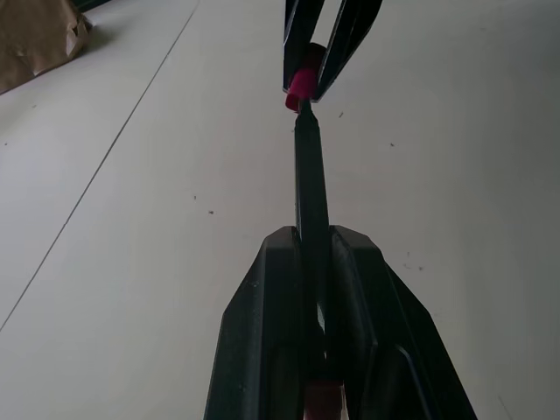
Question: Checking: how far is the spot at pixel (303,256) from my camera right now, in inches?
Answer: 3.4 in.

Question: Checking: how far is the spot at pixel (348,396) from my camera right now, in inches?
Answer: 2.7 in.

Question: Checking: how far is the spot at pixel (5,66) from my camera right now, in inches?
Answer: 15.0 in.

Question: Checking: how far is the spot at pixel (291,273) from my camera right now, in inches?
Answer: 2.7 in.

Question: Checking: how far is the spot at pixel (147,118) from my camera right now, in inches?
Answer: 11.5 in.

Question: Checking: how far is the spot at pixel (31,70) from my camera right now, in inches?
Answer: 15.5 in.

